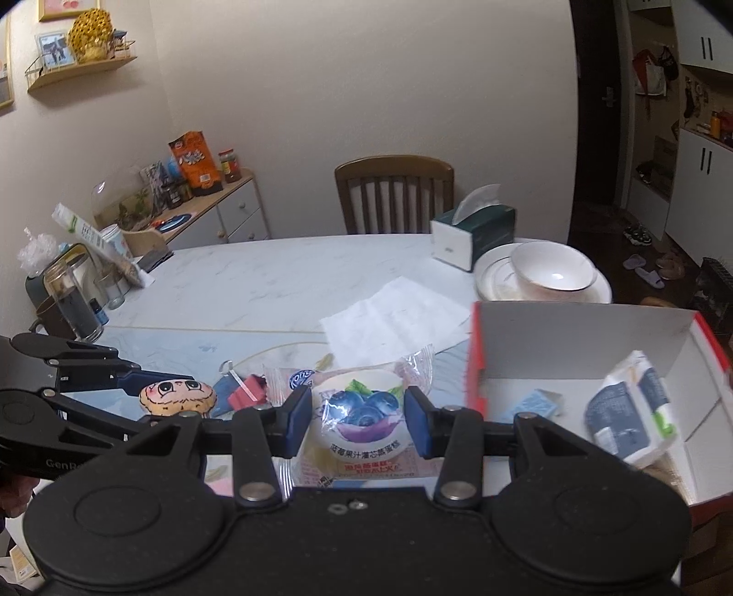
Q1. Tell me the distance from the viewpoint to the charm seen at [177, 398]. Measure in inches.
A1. 7.0

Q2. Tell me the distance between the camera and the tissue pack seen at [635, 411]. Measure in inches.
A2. 9.2

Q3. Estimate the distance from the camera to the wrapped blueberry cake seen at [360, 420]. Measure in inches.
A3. 5.2

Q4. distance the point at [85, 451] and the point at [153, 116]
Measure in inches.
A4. 59.5

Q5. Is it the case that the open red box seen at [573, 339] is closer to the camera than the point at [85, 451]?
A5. no

